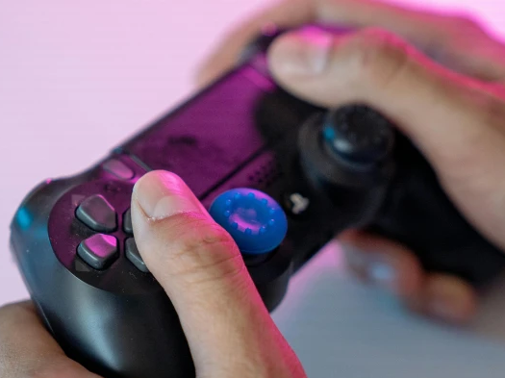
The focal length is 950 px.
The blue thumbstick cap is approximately 23 mm in width.
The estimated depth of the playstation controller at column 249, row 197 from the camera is 276 mm.
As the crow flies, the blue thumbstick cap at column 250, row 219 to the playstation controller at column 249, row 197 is 8 mm.
